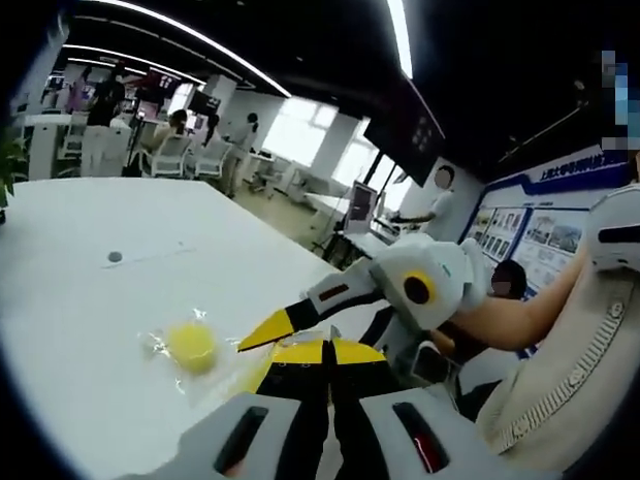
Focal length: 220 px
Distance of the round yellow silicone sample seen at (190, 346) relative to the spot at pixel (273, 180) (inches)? 186.6 inches
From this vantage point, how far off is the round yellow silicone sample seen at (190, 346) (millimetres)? 262 millimetres
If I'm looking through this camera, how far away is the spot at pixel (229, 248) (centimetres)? 65.1 centimetres
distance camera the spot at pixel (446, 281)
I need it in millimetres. 126 millimetres
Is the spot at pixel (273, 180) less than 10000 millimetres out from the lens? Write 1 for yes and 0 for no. 1
